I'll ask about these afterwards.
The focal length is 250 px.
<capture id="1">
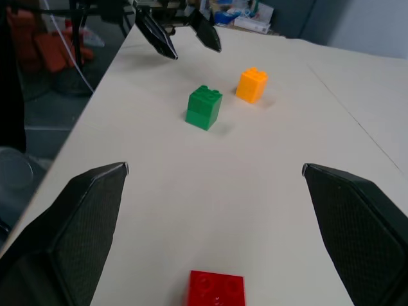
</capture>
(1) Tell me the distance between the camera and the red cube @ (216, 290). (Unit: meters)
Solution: 0.14
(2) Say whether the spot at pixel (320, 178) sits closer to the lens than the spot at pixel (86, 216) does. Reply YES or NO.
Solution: NO.
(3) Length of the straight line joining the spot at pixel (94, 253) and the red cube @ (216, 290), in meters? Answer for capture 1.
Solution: 0.09
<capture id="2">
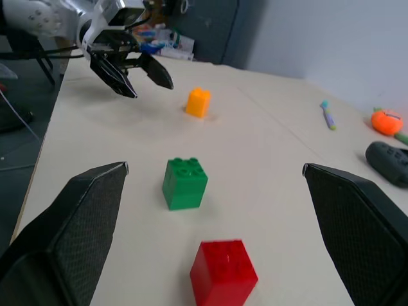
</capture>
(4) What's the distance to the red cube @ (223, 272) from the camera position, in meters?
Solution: 0.15
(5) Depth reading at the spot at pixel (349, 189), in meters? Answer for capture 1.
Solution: 0.07
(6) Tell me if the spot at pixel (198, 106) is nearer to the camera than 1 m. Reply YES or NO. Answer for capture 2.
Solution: YES.
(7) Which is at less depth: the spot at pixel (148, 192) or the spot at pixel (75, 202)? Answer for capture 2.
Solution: spot at pixel (75, 202)
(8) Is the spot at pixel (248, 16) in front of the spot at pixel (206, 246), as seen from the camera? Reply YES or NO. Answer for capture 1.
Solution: NO.
